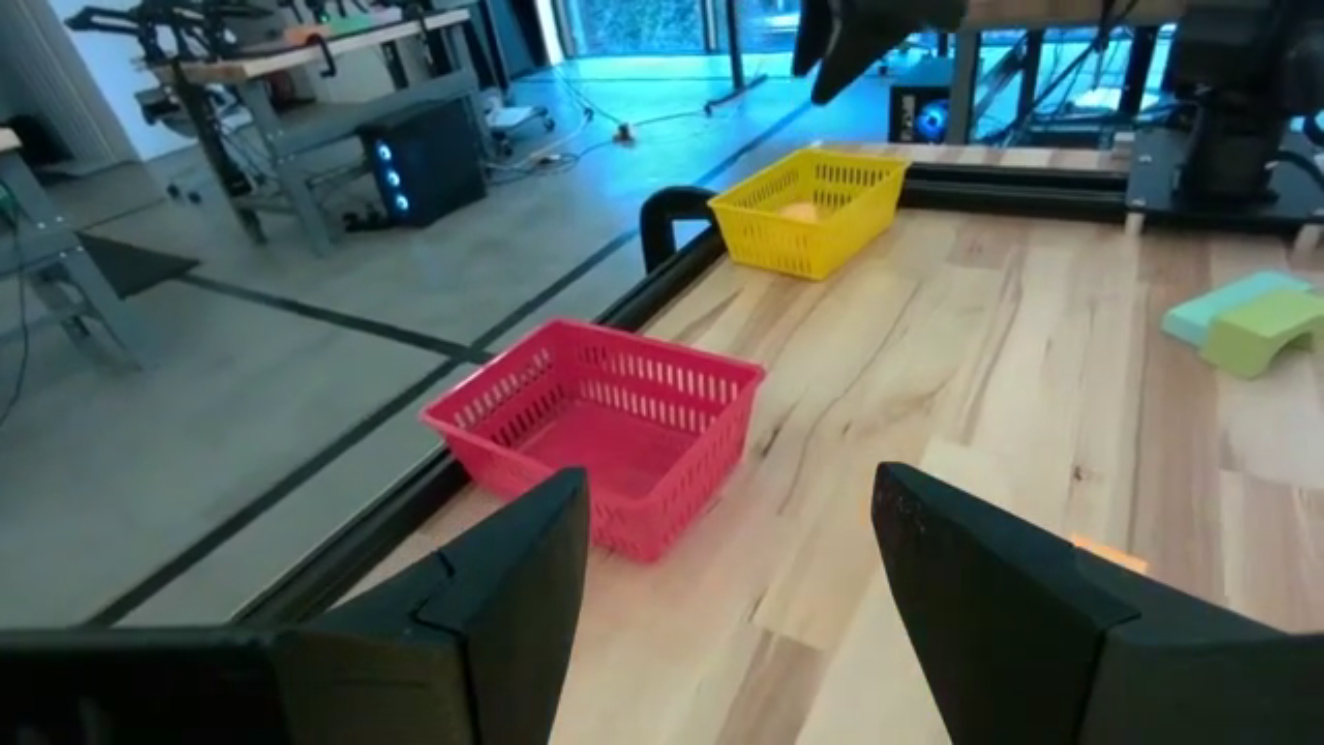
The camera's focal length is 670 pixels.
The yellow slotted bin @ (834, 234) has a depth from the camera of 520 mm.
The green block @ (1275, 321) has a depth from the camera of 370 mm.
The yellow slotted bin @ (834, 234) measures 178 mm across.
